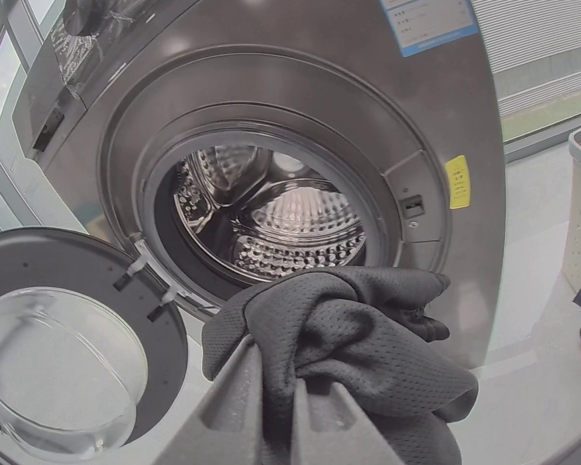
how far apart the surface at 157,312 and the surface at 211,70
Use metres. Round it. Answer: 0.37 metres
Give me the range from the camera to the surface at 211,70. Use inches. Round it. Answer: 7 inches
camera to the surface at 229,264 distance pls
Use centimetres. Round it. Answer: 47 centimetres
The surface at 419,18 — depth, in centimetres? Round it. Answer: 13 centimetres
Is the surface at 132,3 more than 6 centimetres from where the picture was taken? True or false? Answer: true
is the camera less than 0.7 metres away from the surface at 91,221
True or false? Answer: true
